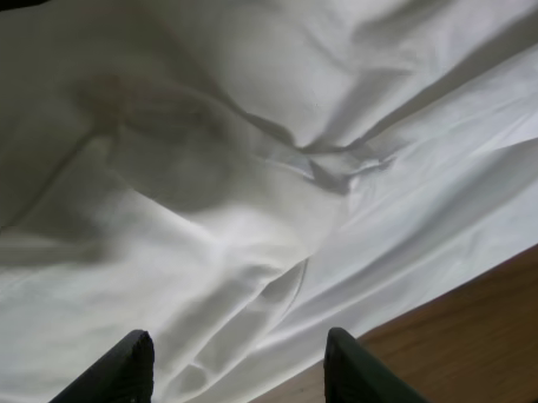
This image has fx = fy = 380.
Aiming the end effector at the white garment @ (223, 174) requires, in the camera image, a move up.
